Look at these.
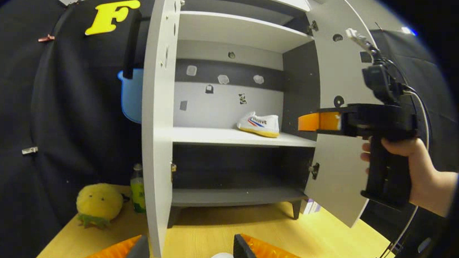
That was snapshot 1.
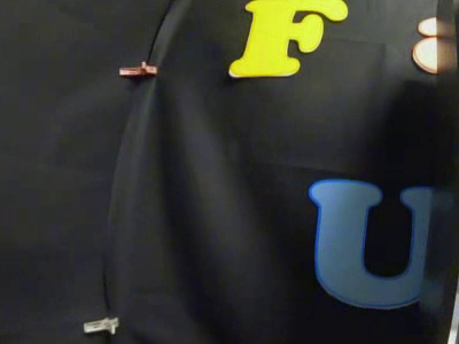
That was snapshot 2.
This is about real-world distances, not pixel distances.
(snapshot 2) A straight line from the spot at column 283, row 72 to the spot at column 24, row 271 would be 75 cm long.
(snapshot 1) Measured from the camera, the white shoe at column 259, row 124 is 58 cm away.
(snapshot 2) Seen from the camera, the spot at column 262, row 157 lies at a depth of 84 cm.
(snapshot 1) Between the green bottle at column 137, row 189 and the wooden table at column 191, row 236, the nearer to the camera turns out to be the wooden table.
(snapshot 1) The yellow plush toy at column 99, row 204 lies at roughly 42 cm from the camera.
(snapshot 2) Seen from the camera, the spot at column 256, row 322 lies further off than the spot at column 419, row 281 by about 11 cm.
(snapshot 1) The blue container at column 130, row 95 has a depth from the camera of 73 cm.
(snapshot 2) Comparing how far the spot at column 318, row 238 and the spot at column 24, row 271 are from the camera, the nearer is the spot at column 24, row 271.
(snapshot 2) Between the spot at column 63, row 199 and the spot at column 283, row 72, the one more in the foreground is the spot at column 63, row 199.
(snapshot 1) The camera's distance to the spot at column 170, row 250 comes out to 36 cm.
